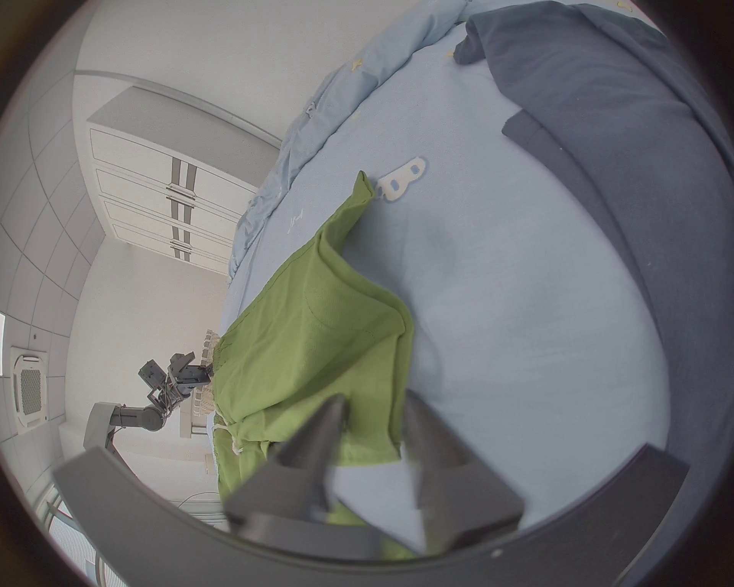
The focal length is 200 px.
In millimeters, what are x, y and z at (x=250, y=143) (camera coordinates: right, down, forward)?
(-834, -1082, 1086)

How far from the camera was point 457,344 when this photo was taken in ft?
0.253

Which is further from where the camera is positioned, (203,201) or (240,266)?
(203,201)

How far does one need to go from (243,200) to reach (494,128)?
1.509 meters

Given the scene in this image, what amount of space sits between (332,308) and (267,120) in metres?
1.720

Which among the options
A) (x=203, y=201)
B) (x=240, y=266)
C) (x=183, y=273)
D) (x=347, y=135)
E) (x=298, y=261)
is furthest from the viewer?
(x=183, y=273)

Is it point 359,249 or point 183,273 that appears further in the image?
point 183,273

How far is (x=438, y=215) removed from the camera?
10.2cm

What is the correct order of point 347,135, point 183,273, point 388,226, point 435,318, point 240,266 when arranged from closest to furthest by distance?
point 435,318
point 388,226
point 347,135
point 240,266
point 183,273

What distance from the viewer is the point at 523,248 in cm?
6.6

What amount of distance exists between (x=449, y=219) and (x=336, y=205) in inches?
5.73

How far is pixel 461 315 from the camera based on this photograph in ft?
0.261

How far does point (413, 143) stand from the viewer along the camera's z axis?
0.137 m

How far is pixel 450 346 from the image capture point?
0.079 metres

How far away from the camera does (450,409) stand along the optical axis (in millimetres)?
70

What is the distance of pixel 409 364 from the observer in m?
0.088

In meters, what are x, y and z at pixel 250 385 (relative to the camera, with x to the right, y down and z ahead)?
(-0.114, 0.089, 0.167)

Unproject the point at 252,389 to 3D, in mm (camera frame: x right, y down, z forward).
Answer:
(-107, 90, 160)

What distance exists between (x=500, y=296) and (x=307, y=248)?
20.3cm

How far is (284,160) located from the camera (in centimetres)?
45.4

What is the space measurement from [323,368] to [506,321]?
8.9 cm

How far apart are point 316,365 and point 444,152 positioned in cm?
15.3

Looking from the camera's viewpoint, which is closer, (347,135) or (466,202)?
(466,202)
